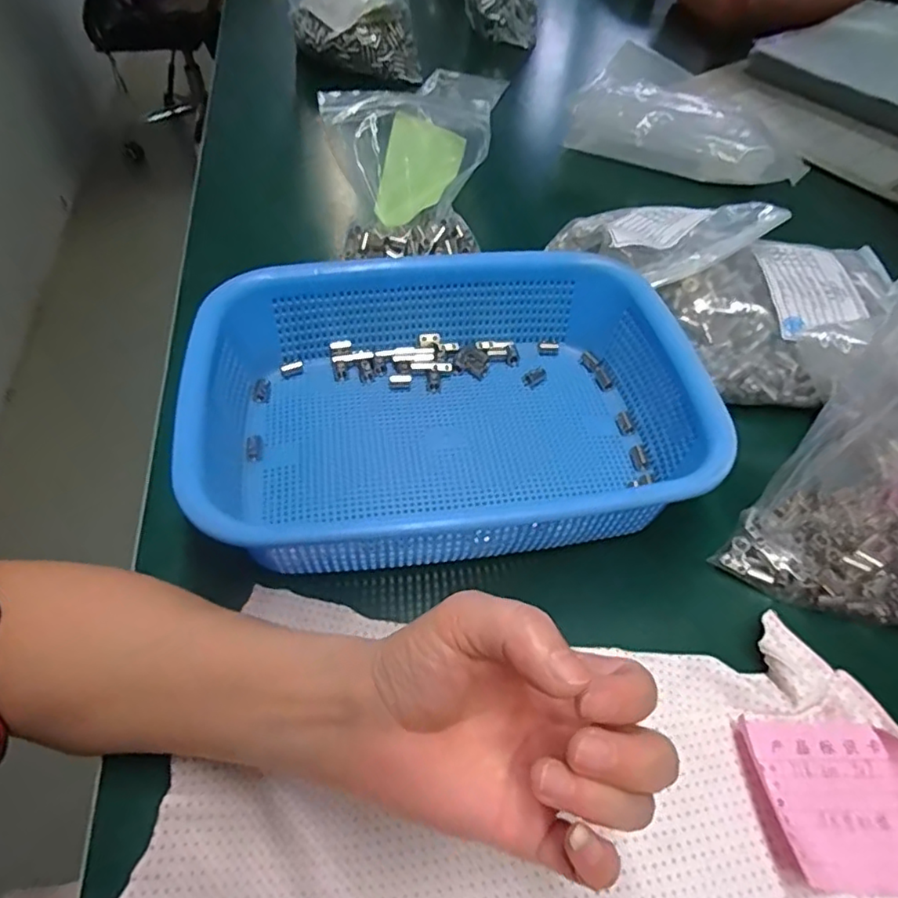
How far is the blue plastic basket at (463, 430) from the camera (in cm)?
36.3
